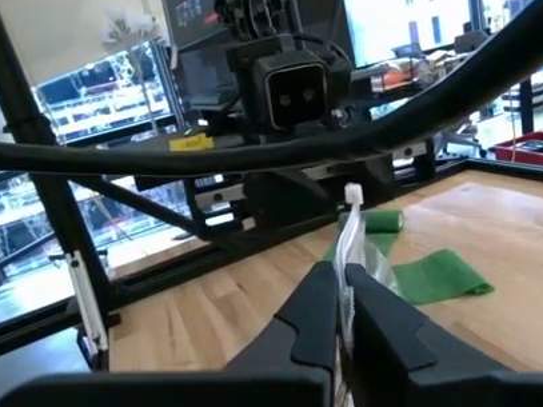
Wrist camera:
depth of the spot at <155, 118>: 328 cm
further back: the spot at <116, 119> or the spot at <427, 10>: the spot at <427, 10>
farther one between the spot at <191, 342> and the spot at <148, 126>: the spot at <148, 126>
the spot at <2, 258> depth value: 311 cm
